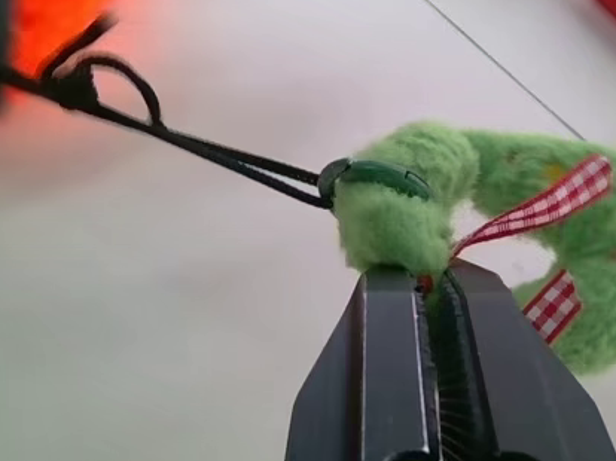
Prompt: Please report the distance between the lens and point 426,153. Answer in a sentence.
Response: The picture puts point 426,153 at a depth of 108 millimetres.

Prompt: Is point 389,301 less than 100 millimetres from the camera? Reply YES or NO.
Response: YES

Prompt: Calculate the distance from point 549,109 to point 589,318. Answer in a sentence.
Response: The direct distance between point 549,109 and point 589,318 works out to 221 millimetres.

Prompt: Can you tell how far point 589,318 is from the camera? Answer in a sentence.
Response: From the lens, point 589,318 is about 103 millimetres away.

Prompt: Is point 549,109 or point 411,144 the nearer one? Answer in a sentence.
Response: Point 549,109 and point 411,144 differ in depth, and the closer of them is point 411,144.

